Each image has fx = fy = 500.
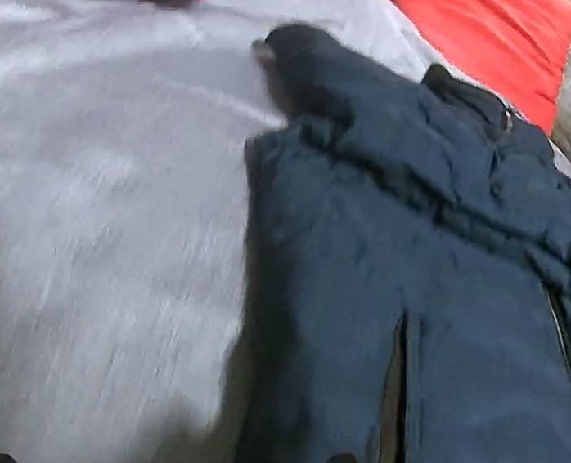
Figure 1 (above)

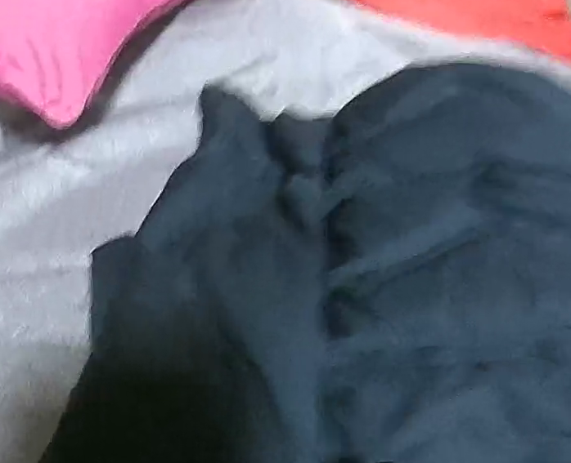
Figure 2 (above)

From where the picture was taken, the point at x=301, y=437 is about 120 mm away.
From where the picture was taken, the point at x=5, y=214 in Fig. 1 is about 182 mm away.
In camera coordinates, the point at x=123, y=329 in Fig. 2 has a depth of 143 mm.
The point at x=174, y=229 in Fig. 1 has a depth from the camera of 213 mm.
